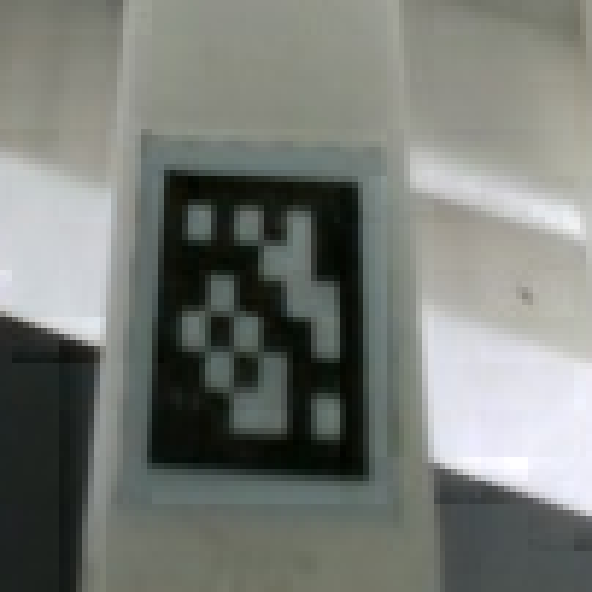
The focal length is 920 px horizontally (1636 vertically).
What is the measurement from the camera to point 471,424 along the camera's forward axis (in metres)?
0.16

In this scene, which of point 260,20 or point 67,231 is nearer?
point 260,20

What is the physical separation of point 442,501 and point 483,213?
7.5 cm

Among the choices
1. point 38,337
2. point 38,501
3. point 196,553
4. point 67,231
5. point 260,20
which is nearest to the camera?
point 196,553

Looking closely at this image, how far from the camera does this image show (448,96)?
0.504 ft

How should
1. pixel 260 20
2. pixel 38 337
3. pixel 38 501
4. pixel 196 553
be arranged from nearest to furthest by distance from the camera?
pixel 196 553, pixel 260 20, pixel 38 337, pixel 38 501

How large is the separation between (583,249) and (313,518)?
91 millimetres

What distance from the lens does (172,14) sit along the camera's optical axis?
93 mm

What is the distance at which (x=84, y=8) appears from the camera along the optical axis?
0.16m

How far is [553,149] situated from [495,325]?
0.02 metres

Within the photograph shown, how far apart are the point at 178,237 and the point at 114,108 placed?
7.1 cm

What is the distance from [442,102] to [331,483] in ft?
0.28

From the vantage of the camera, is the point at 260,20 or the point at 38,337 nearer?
the point at 260,20

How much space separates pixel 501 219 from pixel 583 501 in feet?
0.12

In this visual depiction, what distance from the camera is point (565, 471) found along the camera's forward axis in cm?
16.7

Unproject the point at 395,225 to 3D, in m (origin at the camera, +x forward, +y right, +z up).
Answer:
(0.087, 0.009, 0.004)

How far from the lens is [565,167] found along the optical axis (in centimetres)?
15.2

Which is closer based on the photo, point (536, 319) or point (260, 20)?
point (260, 20)

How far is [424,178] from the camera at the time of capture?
146mm

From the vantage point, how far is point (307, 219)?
0.09 metres

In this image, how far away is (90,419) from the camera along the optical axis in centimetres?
20.9

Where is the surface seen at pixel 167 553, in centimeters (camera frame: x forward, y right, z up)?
(7.2, -1.0, -1.1)

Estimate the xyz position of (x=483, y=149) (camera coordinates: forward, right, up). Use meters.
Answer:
(0.150, 0.029, 0.013)
